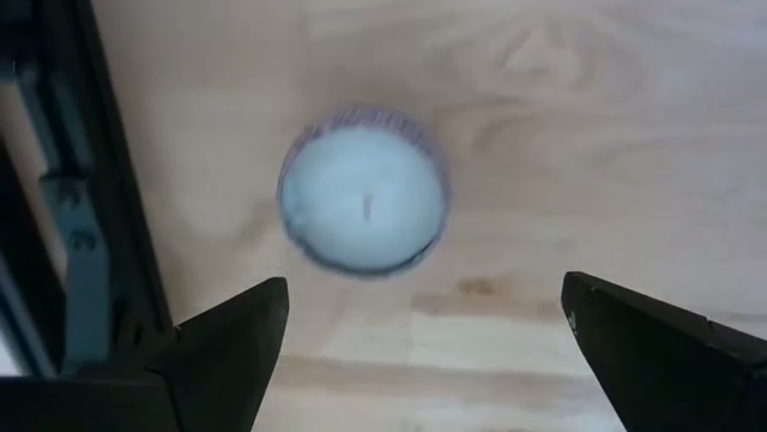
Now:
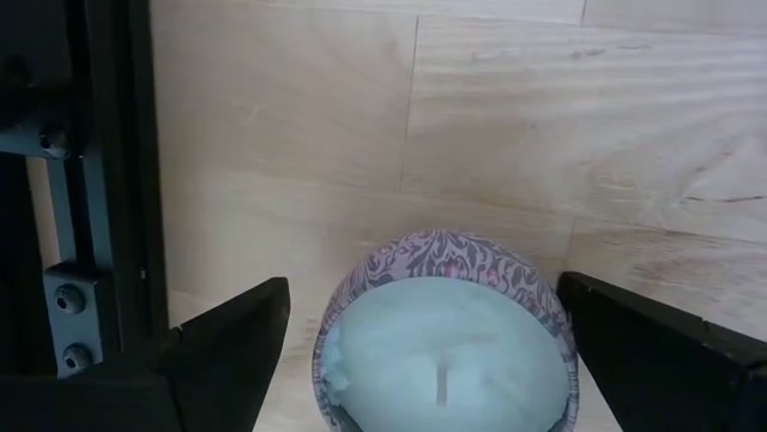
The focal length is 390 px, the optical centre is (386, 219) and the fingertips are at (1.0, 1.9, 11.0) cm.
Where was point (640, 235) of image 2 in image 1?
[482, 103]
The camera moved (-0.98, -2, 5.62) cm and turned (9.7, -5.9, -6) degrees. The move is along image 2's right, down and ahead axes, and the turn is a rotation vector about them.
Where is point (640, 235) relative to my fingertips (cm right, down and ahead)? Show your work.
Match in image 1: (482, 103)
Lens distortion: small
Without the rotation = (482, 103) rotated by (-9.7, 5.9, 6) degrees = (530, 182)
Disparity in x = 530 - 640 = -110 px
Pixels from centre = 530 - 386 = 144 px
Depth = (focal length * move right - pixels from centre * move ahead) / disparity = (390 * (-0.98) - 144 * 5.62) / (-110) = (-382.2 - 809.28) / (-110) = -1191.48 / (-110) = 10.8 cm
Right of the camera = (x - centre x) * depth / focal length = (640 - 386) * 10.8 / 390 = 7.0 cm
Down from the camera = (y - centre y) * depth / focal length = (235 - 219) * 10.8 / 390 = 0.4 cm
From the fingertips = (right, down, depth) - fingertips = (7.0, 0.4, 10.8) - (1.0, 1.9, 11.0) = (6.0, -1.5, -0.2) cm
If I closed now, would that point be between the fingertips? no
